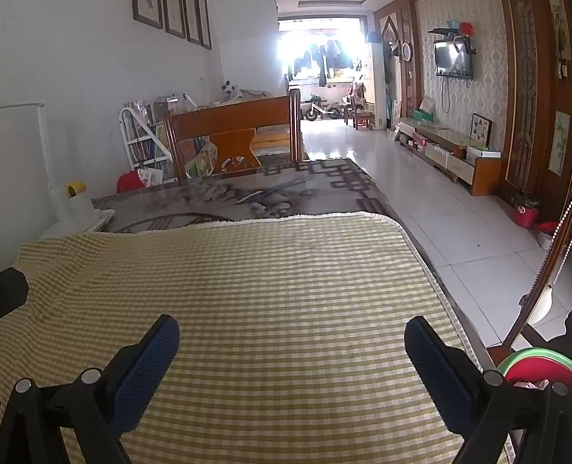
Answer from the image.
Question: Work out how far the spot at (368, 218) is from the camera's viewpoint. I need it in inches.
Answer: 17.9 inches

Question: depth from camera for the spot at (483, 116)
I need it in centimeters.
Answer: 213.0 centimeters

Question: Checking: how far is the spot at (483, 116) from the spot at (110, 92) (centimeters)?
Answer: 304.5 centimeters

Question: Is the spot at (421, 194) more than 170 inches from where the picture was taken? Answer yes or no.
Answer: no

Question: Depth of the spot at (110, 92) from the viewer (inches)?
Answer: 37.1 inches

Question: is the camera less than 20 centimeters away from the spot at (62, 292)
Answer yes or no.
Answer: no

